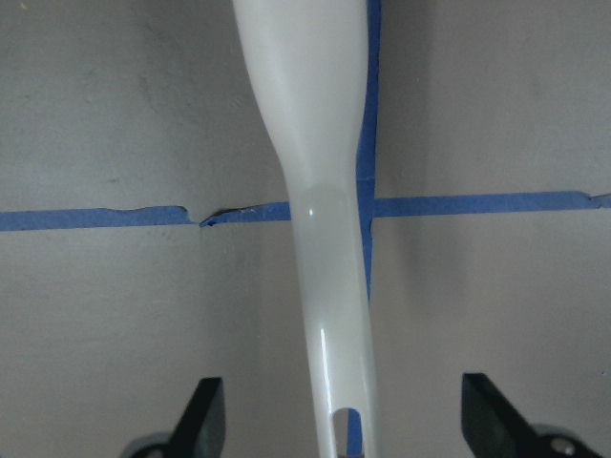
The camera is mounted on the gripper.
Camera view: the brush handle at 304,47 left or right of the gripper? That's left.
